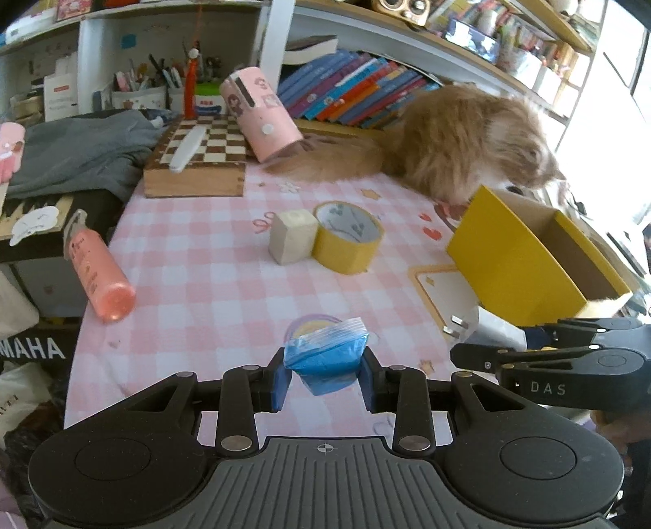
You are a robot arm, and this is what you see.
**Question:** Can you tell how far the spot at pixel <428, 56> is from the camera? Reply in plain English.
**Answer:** Along the camera's viewing axis, the spot at pixel <428, 56> is 68.2 cm out.

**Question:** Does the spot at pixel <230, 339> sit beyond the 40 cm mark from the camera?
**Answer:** no

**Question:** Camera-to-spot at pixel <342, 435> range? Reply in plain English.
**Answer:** The spot at pixel <342, 435> sits 21.0 cm from the camera.

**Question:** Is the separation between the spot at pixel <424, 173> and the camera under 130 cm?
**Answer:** yes

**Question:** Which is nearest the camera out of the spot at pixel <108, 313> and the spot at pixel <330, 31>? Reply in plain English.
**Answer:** Of the spot at pixel <108, 313> and the spot at pixel <330, 31>, the camera is closer to the spot at pixel <108, 313>.

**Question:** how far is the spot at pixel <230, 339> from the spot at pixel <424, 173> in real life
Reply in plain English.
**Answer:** The distance of the spot at pixel <424, 173> from the spot at pixel <230, 339> is about 46.0 cm.

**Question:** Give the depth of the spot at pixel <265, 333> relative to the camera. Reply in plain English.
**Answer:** From the viewpoint of this photo, the spot at pixel <265, 333> is 26.2 cm away.

